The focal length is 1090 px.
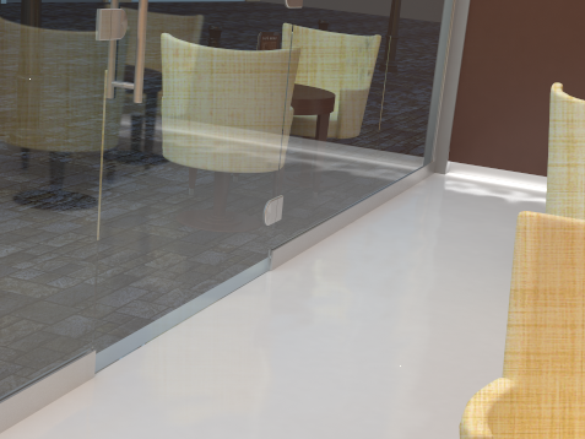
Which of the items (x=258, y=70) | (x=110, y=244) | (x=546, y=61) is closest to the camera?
(x=110, y=244)

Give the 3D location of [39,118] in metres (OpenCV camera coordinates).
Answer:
(-0.74, -0.29, 3.19)

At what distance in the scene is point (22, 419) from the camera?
3.36 meters

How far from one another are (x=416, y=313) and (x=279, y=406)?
52.1 inches

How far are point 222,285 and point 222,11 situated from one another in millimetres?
1188

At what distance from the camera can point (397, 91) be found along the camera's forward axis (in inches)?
271

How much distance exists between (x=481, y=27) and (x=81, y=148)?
201 inches

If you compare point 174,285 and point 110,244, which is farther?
point 174,285

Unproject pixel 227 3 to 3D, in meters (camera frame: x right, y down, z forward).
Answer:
(-0.25, -0.84, 4.28)

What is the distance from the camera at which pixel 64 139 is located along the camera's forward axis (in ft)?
10.9

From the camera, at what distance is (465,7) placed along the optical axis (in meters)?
7.96

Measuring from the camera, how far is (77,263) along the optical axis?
353 cm

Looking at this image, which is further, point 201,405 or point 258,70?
point 258,70

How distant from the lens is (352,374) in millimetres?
4015

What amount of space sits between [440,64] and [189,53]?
4091mm

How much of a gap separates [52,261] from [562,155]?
252 cm

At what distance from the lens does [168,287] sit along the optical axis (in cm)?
421

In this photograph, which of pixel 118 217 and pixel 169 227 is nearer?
pixel 118 217

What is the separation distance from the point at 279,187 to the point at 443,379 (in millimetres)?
1483

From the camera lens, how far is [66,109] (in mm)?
3322

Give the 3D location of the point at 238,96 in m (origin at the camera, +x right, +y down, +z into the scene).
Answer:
(-0.22, -0.51, 4.54)

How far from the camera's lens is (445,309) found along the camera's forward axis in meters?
4.92

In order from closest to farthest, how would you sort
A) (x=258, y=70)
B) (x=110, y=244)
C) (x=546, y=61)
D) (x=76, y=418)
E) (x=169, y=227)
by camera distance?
(x=76, y=418), (x=110, y=244), (x=169, y=227), (x=258, y=70), (x=546, y=61)
